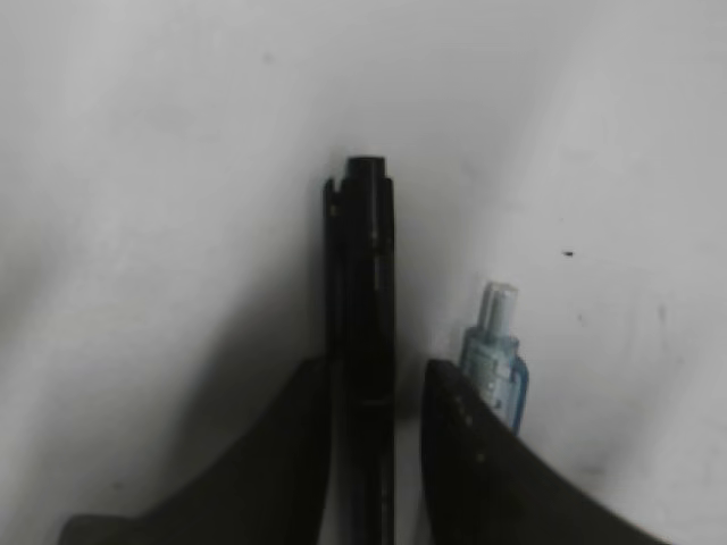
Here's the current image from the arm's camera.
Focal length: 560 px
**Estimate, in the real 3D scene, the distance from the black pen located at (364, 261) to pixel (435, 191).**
2.2 centimetres

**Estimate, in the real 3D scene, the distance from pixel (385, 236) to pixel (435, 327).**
2.7 centimetres

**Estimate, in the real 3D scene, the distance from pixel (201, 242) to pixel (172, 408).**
3.6 centimetres

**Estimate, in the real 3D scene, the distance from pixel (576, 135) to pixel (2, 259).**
11.7 centimetres

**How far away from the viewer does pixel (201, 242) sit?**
11.1 centimetres

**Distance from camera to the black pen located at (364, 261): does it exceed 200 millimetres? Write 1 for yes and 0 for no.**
0

